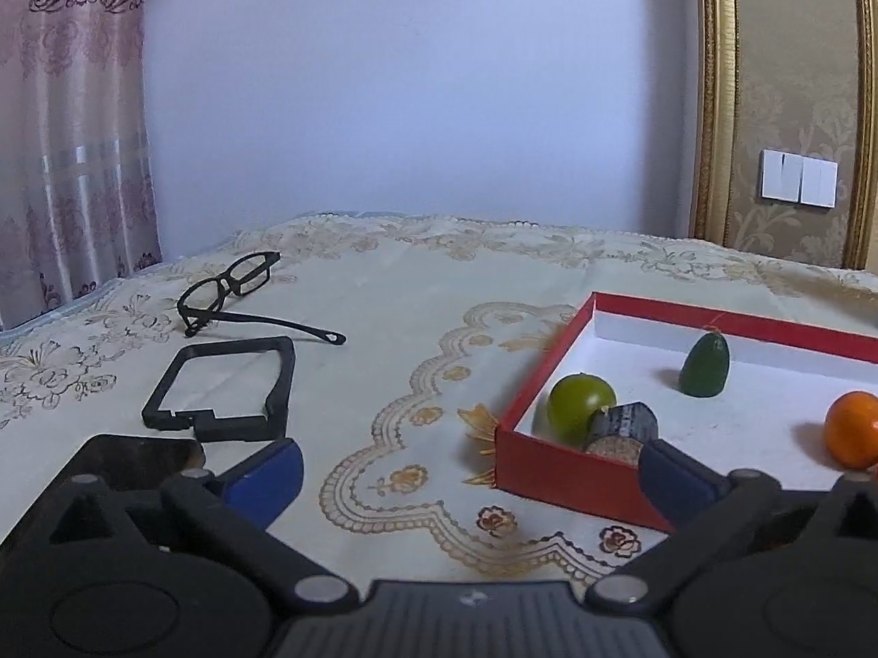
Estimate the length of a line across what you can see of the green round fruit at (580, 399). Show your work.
Real size ≈ 3.5 cm
Opposite edges: (553, 430), (600, 377)
Size in the image = √((600 − 553)² + (430 − 377)²) = 71 px
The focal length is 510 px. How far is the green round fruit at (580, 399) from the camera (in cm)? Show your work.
Distance = focal length × real size / size in the image = 510 × 3.5 / 71 = 25.1 cm
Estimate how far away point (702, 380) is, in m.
0.283
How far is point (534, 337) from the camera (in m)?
0.371
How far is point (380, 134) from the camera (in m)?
0.971
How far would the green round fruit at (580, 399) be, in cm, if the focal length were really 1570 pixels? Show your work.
Distance = focal length × real size / size in the image = 1570 × 3.5 / 71 = 77.4 cm
